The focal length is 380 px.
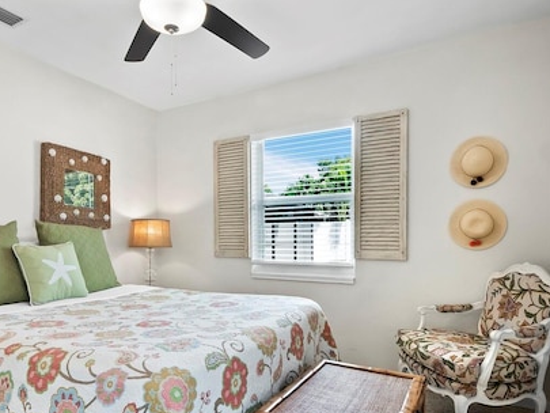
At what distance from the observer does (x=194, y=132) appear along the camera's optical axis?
4.07 metres

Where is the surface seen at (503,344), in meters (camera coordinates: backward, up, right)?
(-2.23, -0.79, 1.27)

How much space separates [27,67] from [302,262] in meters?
2.76

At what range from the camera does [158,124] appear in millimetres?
4271

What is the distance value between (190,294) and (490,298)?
2.02 meters

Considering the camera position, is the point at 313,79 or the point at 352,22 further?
the point at 313,79

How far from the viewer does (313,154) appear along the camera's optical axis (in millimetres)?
3524

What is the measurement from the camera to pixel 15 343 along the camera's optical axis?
1334 mm

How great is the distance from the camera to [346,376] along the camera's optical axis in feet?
5.73

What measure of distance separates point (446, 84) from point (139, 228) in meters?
2.90

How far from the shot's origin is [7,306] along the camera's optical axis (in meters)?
2.10

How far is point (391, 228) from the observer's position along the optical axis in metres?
3.13

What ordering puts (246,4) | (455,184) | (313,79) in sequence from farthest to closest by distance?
1. (313,79)
2. (455,184)
3. (246,4)

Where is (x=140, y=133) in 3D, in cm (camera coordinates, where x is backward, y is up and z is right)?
(-403, 77, -146)

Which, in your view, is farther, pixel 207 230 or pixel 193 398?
pixel 207 230

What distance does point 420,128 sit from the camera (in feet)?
10.2

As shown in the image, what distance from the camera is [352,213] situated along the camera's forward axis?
10.8ft

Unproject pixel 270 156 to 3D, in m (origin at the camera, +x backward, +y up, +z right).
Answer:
(-3.71, 0.46, -0.06)

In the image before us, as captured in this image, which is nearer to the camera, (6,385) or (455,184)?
(6,385)

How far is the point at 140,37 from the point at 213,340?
1708 millimetres

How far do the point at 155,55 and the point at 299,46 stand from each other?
1117mm

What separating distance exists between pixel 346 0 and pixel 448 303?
2.19 metres

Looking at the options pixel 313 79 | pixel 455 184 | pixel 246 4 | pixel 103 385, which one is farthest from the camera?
pixel 313 79
